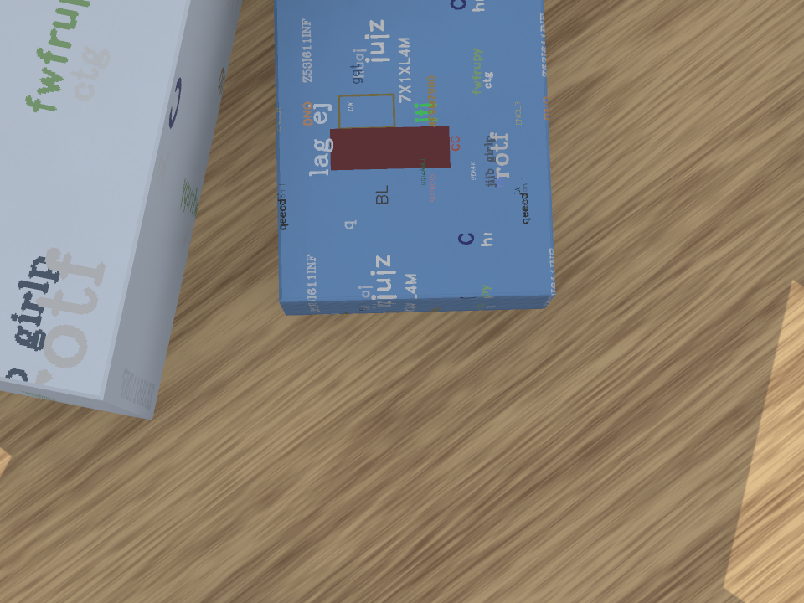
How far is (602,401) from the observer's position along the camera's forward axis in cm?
40.0

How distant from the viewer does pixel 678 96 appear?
41.0 centimetres

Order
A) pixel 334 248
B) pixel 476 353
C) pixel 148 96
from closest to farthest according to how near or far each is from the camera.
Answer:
pixel 148 96, pixel 334 248, pixel 476 353

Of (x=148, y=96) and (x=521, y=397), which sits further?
(x=521, y=397)

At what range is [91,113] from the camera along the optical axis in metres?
0.335

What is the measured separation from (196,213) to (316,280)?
46 mm

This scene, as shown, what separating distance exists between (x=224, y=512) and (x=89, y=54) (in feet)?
0.400

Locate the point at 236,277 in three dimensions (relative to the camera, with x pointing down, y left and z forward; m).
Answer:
(-0.006, 0.042, 0.403)

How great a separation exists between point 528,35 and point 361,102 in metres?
0.043

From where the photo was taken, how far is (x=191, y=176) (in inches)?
15.14

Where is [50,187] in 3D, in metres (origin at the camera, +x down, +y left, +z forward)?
(-0.024, 0.074, 0.333)

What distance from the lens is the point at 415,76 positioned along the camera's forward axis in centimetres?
38.2

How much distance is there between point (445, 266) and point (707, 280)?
0.239ft

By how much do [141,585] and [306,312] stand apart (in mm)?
79

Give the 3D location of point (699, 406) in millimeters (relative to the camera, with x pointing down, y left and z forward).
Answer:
(26, -75, 400)

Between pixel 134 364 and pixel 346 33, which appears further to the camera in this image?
pixel 346 33

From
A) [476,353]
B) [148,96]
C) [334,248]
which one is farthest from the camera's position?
[476,353]

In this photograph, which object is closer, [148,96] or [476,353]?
[148,96]

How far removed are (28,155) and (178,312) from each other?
79mm

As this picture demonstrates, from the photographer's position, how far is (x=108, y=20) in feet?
1.107

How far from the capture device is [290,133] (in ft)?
1.247

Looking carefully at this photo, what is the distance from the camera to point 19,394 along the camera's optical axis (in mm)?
398

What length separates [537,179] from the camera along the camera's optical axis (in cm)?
37.9
